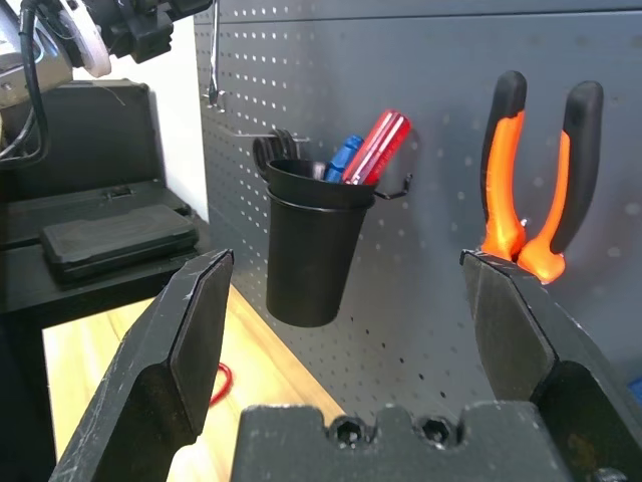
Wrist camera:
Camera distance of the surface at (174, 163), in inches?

52.2

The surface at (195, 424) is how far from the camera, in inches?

3.6

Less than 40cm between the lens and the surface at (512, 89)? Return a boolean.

true

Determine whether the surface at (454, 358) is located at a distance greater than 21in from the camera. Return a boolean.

false

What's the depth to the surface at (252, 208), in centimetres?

57.5

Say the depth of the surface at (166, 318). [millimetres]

90

